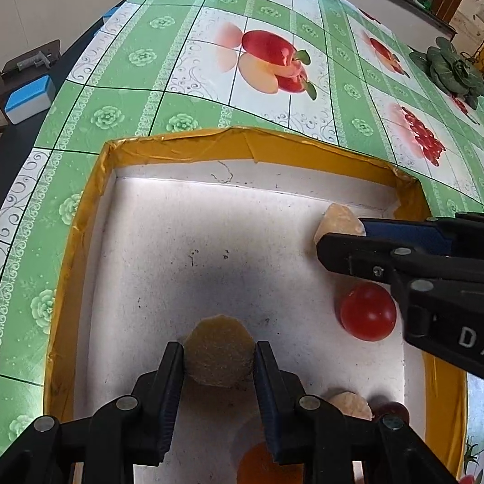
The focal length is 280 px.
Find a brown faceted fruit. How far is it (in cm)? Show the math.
Location: (218, 355)
Edges: (214, 386), (222, 314)
Size in the image = sqrt((222 - 214)^2 + (386 - 314)^2) = 72 px
True size: about 3.0 cm
Distance = focal length * true size / size in the image = 280 * 3.0 / 72 = 11.7 cm
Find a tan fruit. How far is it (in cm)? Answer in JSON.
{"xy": [349, 404], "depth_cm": 11.7}
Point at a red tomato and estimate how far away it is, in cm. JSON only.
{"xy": [368, 311], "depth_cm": 12.2}
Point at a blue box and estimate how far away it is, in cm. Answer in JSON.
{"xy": [31, 100], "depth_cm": 15.3}
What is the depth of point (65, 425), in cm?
6.8
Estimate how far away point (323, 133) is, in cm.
19.2
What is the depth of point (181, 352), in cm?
11.2
